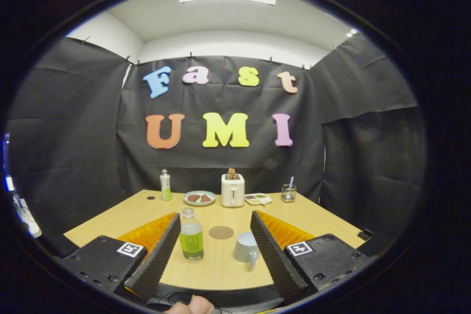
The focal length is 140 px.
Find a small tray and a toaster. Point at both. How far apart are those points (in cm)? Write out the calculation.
Small tray: at (257, 199), depth ≈ 81.9 cm
Toaster: at (231, 186), depth ≈ 73.6 cm
Difference in the image plane ≈ 21.1 cm
Depth difference = 81.9 - 73.6 = 8.3 cm
Total distance = √(difference in the image plane² + depth difference²) = √(21.1² + 8.3²) = 22.7 cm
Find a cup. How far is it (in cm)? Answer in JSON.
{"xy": [247, 252], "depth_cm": 29.6}
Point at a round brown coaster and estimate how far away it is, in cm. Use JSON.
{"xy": [219, 232], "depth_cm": 47.8}
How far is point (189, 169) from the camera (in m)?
1.056
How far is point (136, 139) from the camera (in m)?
1.007
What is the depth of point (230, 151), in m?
1.077
